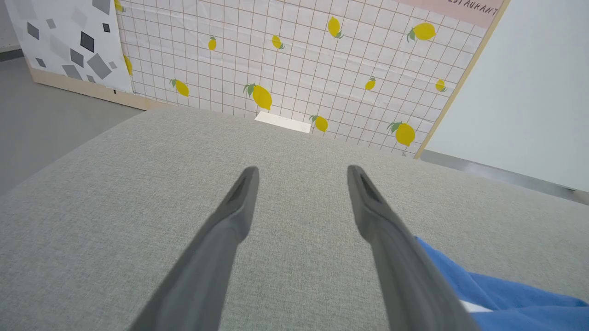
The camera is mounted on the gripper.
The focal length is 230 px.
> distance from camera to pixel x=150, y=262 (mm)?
About 174 millimetres.
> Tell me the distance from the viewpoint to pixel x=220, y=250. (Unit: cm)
Estimated at 6.8 centimetres.
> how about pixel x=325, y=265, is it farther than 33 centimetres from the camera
Nope
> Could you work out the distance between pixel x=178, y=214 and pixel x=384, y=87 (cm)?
It's about 81.5 centimetres.
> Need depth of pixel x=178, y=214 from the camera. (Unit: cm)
Somewhere near 21.5 centimetres.
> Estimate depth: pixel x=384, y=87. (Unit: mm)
Roughly 819 millimetres.
